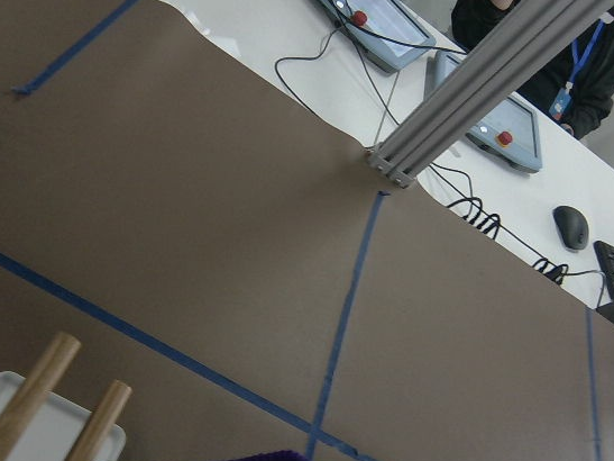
**Question:** Compare the depth of pixel x=225, y=251 and pixel x=566, y=288. Which is farther?
**Answer:** Probably pixel x=566, y=288.

**Question:** camera to pixel x=519, y=397 distance pls
**Answer:** About 26.0 in.

**Question:** Give me the direct distance from pixel x=566, y=288 to pixel x=124, y=269.
**Answer:** 34.4 in

**Question:** Can you see whether pixel x=106, y=37 or pixel x=253, y=407 is farther from the camera?
**Answer:** The more distant is pixel x=106, y=37.

